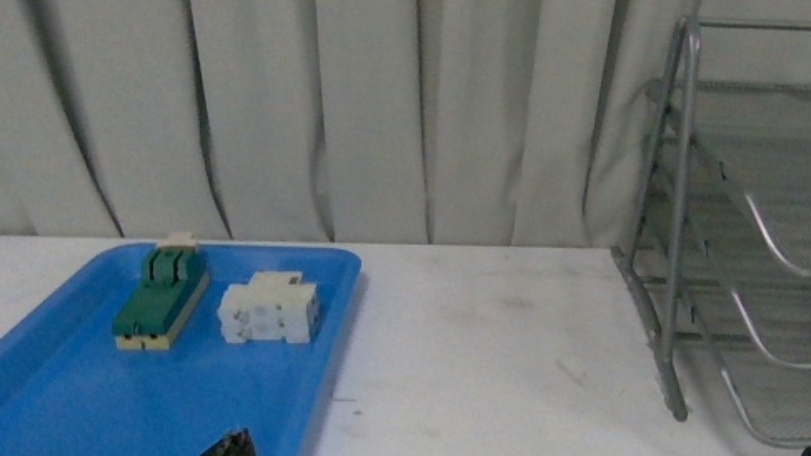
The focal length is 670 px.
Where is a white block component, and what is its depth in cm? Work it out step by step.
Position in the image: (267, 308)
Edge pixels: (218, 307), (317, 307)
Size in the image = 317 - 218 = 99 px
Physical size ~ 8.3 cm
Depth = focal length * physical size / size in the image = 670 * 8.3 / 99 = 56.2 cm
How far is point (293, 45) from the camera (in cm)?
62.5
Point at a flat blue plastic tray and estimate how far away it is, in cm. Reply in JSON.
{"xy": [22, 425], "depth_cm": 49.5}
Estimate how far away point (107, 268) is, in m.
0.66
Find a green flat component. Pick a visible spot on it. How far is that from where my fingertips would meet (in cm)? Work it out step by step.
Where the fingertips would meet: pixel (512, 441), depth ~ 10.2 cm
Green flat component: pixel (155, 305), depth ~ 58.2 cm
Ahead = object depth - fingertip depth = 58.2 - 10.2 = 48.0 cm
Right of the fingertips ~ -27.1 cm
Down from the fingertips ~ -1.8 cm
Total distance = sqrt(ahead**2 + right**2 + down**2) = sqrt(48.0**2 + (-27.1)**2 + (-1.8)**2) = 55.2 cm
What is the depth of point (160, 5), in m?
0.61
